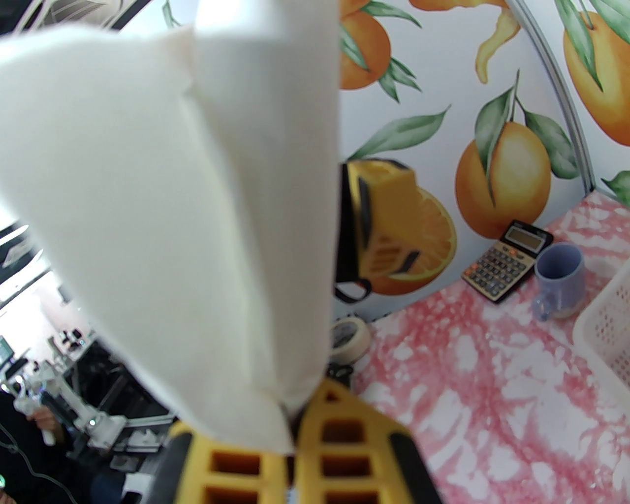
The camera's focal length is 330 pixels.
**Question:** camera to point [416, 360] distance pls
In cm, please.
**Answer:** 52.9

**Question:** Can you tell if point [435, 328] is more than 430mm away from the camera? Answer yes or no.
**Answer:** Yes.

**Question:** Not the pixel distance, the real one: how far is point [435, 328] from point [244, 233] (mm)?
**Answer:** 610

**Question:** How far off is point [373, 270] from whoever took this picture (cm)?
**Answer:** 15.1

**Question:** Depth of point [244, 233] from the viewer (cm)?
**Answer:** 5.6

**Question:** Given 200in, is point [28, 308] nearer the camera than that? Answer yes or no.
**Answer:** Yes.

